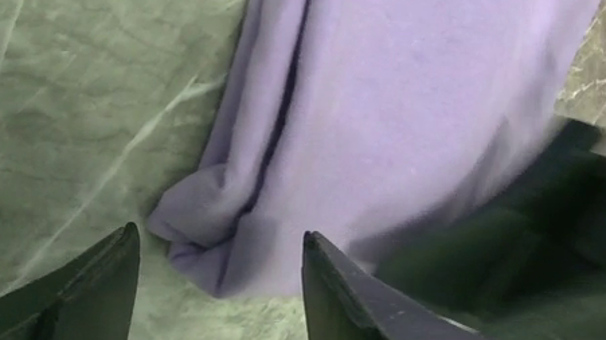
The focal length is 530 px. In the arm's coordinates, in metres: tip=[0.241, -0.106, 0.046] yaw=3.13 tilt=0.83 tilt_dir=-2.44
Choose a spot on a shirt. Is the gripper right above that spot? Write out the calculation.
Shirt: pixel (217, 241)
Going straight down, the gripper lands at: (169, 209)
Offset right in the picture ≈ 0.015 m
Offset up in the picture ≈ -0.015 m
Picture right, in the arm's axes = (cos(yaw), sin(yaw)) = (cos(3.13), sin(3.13)) = (-1.000, 0.012)
Picture up, in the arm's axes = (-sin(yaw), cos(yaw)) = (-0.012, -1.000)
Move = offset right * picture right + offset up * picture up = 0.015 * (-1.000, 0.012) + (-0.015) * (-0.012, -1.000) = (-0.015, 0.015) m
Target = tip + move = (0.241, -0.106) + (-0.015, 0.015) = (0.226, -0.091) m
Length of the move = sqrt((-0.015)^2 + 0.015^2) = 0.021 m
Lined up (within 0.02 m)? 0.021 >= 0.02, so no
